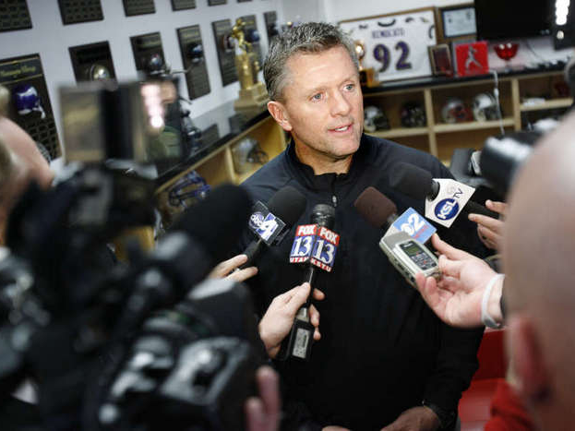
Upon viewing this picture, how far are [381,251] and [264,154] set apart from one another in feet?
8.49

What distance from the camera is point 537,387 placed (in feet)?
1.85

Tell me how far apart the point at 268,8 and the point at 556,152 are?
5.18 m

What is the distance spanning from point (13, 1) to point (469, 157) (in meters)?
2.07

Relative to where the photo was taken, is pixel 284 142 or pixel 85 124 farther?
pixel 284 142

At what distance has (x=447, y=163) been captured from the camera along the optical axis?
5297 millimetres

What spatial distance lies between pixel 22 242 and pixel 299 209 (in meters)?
0.98

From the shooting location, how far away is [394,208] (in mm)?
1431

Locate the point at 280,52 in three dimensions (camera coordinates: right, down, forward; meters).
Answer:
(-0.02, -0.52, 1.77)

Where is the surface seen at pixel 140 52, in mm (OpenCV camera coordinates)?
(-888, -989, 3370)

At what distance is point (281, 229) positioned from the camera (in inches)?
57.9

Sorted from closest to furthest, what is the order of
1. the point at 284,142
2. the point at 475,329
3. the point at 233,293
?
the point at 233,293
the point at 475,329
the point at 284,142

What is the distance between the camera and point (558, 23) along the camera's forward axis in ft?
2.33

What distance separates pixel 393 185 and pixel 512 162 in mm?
862

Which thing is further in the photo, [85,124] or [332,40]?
[332,40]

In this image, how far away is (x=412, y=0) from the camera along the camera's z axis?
5.29 m

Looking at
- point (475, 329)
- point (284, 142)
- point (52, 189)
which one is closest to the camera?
point (52, 189)

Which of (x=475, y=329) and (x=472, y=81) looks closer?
(x=475, y=329)

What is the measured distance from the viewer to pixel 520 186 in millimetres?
551

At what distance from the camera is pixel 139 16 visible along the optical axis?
343 centimetres

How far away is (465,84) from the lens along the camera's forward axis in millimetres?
4789

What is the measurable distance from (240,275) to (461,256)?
572 millimetres

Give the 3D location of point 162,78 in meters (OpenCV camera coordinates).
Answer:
(-0.14, -0.15, 0.63)
